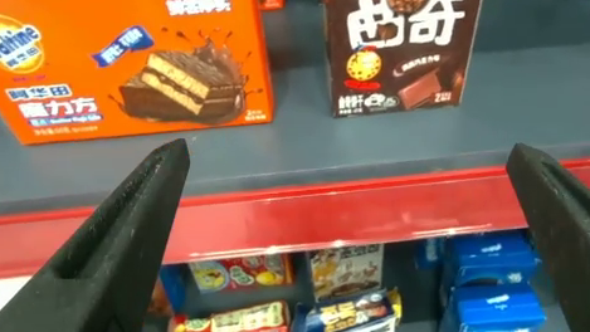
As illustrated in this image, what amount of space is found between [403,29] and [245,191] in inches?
5.36

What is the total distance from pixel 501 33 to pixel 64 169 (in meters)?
0.369

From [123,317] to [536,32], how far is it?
401mm

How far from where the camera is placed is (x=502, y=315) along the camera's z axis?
1.553 feet

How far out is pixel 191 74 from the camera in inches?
10.39

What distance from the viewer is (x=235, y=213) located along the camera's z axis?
251 mm

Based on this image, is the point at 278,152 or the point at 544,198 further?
the point at 278,152

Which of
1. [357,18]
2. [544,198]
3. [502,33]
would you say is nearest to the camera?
[544,198]

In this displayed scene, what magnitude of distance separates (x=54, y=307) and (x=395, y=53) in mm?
232

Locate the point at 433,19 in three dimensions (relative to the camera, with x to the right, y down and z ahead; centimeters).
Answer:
(8.3, -8.7, 24.3)

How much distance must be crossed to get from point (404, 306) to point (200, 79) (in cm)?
50.1

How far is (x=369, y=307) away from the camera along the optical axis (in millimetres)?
465

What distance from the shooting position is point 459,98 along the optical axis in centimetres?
28.5

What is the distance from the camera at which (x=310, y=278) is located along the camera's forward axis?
0.612 meters

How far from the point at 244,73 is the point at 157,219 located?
174mm

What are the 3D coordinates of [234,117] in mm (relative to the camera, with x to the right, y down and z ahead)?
(-41, -33, 288)

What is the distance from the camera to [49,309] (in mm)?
72

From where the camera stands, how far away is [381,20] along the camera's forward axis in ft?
0.792

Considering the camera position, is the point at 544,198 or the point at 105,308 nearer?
the point at 105,308

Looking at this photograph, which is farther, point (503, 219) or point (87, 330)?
point (503, 219)

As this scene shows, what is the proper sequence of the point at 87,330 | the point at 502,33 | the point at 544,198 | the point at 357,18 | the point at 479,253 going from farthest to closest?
the point at 479,253 → the point at 502,33 → the point at 357,18 → the point at 544,198 → the point at 87,330

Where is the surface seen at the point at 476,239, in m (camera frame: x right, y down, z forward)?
(0.246, 0.100, 0.541)

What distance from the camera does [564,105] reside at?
280 millimetres
